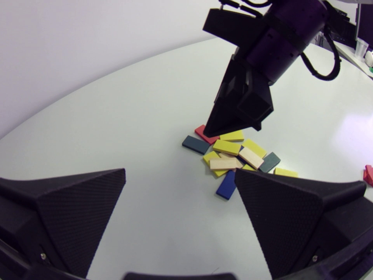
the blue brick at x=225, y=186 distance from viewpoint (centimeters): 24.1
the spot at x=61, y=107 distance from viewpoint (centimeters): 40.4
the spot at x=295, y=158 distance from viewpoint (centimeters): 26.1
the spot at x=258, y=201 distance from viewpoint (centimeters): 8.4
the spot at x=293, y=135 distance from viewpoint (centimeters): 29.4
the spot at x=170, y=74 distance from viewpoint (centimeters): 45.4
